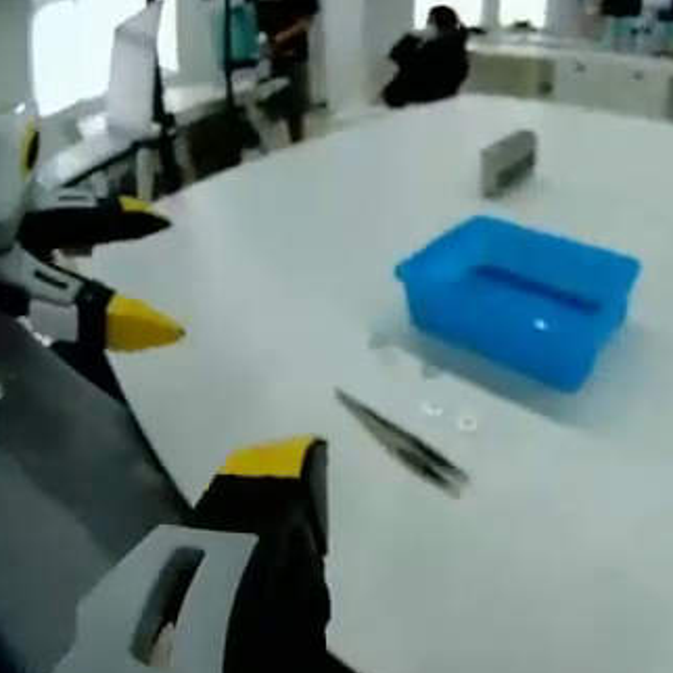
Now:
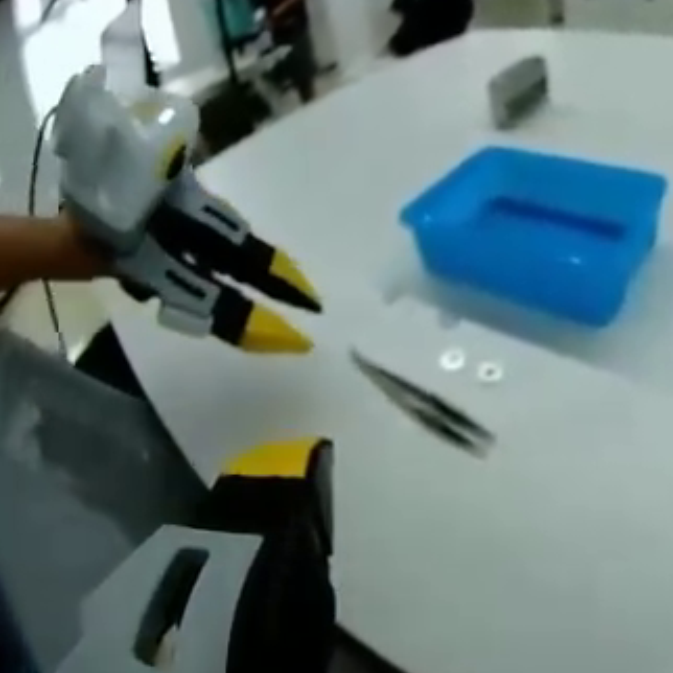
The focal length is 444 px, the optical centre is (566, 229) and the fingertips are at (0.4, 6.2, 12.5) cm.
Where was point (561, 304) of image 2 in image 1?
[535, 367]
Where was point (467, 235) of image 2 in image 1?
[453, 294]
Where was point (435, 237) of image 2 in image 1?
[423, 293]
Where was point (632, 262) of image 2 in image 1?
[603, 336]
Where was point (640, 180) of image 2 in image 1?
[616, 262]
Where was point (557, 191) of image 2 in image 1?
[539, 264]
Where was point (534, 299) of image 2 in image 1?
[510, 361]
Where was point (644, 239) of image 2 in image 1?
[616, 315]
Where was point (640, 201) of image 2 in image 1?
[614, 281]
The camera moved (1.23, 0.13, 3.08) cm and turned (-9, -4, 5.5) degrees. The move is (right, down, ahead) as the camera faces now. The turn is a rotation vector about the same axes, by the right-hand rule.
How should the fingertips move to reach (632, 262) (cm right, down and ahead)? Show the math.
Match in image 1: (603, 336)
Lens distortion: too large to triangulate
Estimated depth ≈ 27.3 cm
Right of the camera = (x − centre x) × depth ÷ focal length = (632 − 566) × 27.3 ÷ 444 = 4.1 cm
Down from the camera = (y − centre y) × depth ÷ focal length = (262 − 229) × 27.3 ÷ 444 = 2.0 cm
Offset = (right, down, depth) − fingertips = (4.1, 2.0, 27.3) − (0.4, 6.2, 12.5) = (3.7, -4.2, 14.8) cm
Would the fingertips close on that exact spot? no
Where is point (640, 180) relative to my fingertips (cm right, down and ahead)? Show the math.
Match in image 1: (616, 262)
Lens distortion: small
Without the rotation = (616, 262) rotated by (9, 4, -5.5) degrees = (647, 186)
Shift in x = 647 − 640 = 7 px, too small to triangulate
Estimated depth ≈ 33.8 cm
Right of the camera = (x − centre x) × depth ÷ focal length = (640 − 566) × 33.8 ÷ 444 = 5.6 cm
Down from the camera = (y − centre y) × depth ÷ focal length = (180 − 229) × 33.8 ÷ 444 = -3.7 cm
Offset = (right, down, depth) − fingertips = (5.6, -3.7, 33.8) − (0.4, 6.2, 12.5) = (5.2, -9.9, 21.3) cm
Would the fingertips close on that exact spot? no
